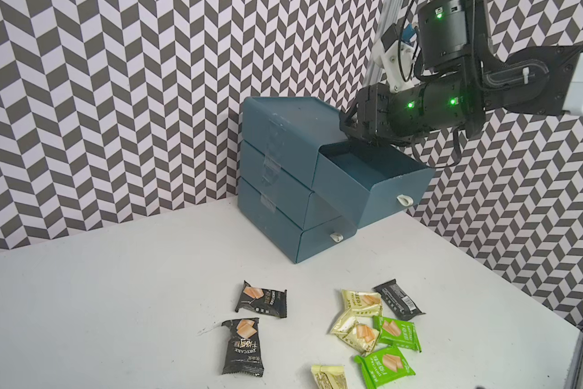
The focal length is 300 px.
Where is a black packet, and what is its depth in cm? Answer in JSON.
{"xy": [399, 301], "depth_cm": 55.7}
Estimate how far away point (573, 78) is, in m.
0.287
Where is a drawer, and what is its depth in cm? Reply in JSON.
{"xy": [296, 201], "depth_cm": 51.9}
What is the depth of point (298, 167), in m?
0.495
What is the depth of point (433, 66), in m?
0.350
